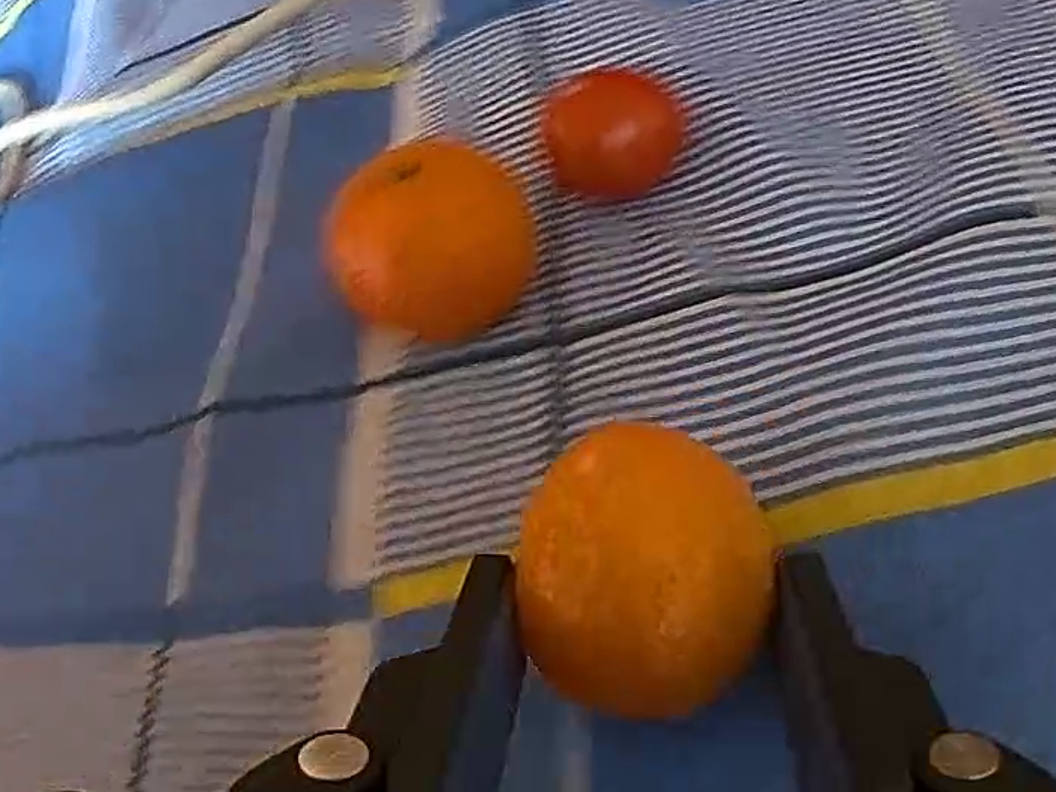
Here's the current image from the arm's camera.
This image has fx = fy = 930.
**Question:** If the image were spun half a turn in its own plane, would the small red tomato near (x=613, y=134) lie to the left or right of the stem dimple near (x=412, y=166)?
**Answer:** left

**Question:** To stop the round orange fruit near (x=643, y=571) from being pushed sideways into the stem dimple near (x=412, y=166), which side of the round orange fruit near (x=643, y=571) should a stopper go on, left or right, as the camera sees it?
**Answer:** left

